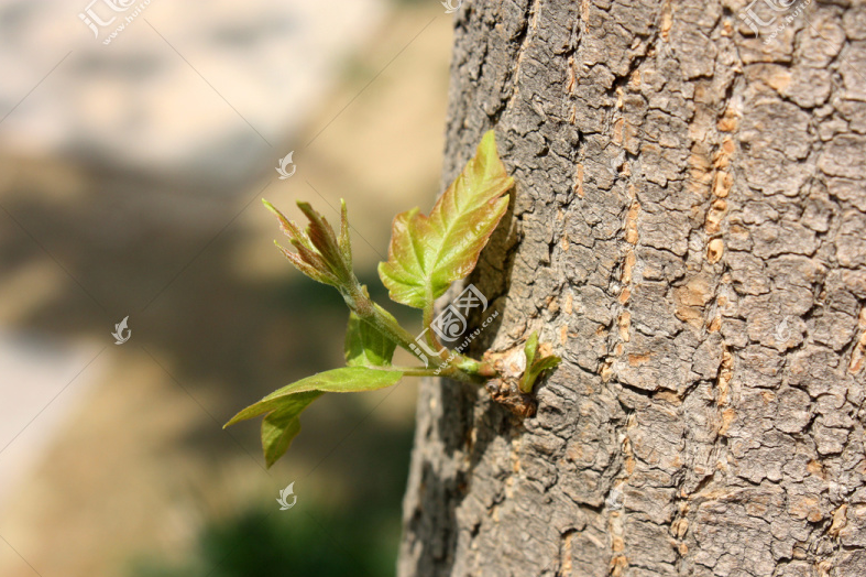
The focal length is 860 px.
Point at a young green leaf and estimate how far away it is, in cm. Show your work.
Pixel: (448, 230)
Edges: (395, 301), (501, 162)
Apparent size = √((501 − 395)² + (301 − 162)²) = 175 px
Actual size ≈ 3.8 cm
Distance = focal length × actual size ÷ apparent size = 860 × 3.8 ÷ 175 = 18.7 cm
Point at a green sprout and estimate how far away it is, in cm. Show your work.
Pixel: (408, 286)
Edges: (263, 448), (511, 177)
Apparent size = √((511 − 263)² + (448 − 177)²) = 367 px
Actual size ≈ 8.0 cm
Distance = focal length × actual size ÷ apparent size = 860 × 8.0 ÷ 367 = 18.7 cm
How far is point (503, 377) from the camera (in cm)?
19.1
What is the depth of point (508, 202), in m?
0.188
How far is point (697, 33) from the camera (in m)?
0.159
